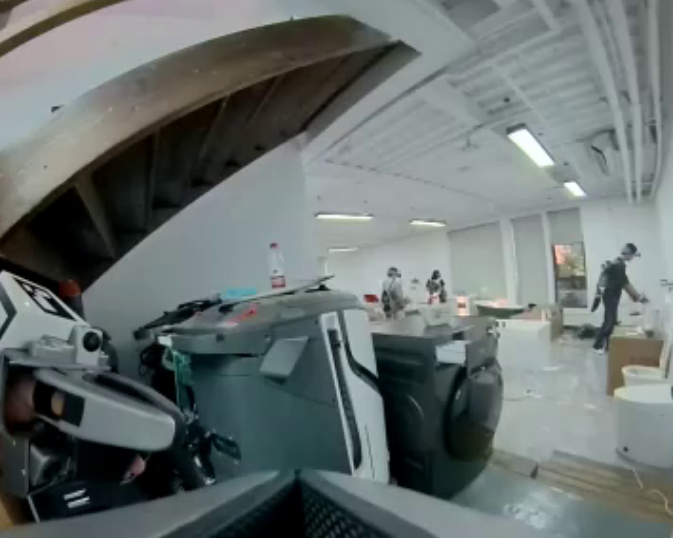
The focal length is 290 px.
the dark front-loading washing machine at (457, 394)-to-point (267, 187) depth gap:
1.22 metres.
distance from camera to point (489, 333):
1.33 metres.
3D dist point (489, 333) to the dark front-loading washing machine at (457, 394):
0.41 metres.
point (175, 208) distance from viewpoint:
1.78 metres.
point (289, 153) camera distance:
2.47 metres.
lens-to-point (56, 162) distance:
0.51 metres.
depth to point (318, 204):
4.91 metres.
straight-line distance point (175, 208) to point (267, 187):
0.76 metres.
